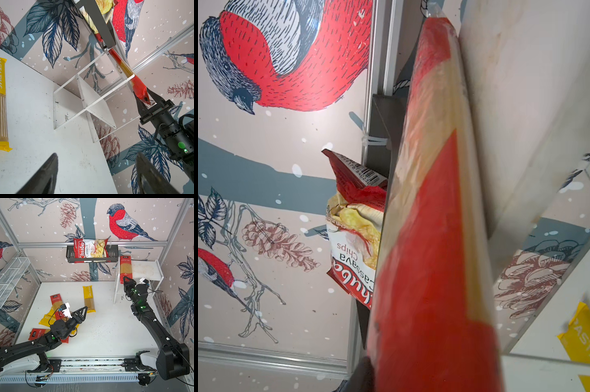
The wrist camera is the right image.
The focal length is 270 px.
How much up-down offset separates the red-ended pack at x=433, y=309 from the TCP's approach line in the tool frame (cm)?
Up: 3.7 centimetres

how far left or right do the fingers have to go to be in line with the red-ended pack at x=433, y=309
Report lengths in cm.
Right: 0.4 centimetres

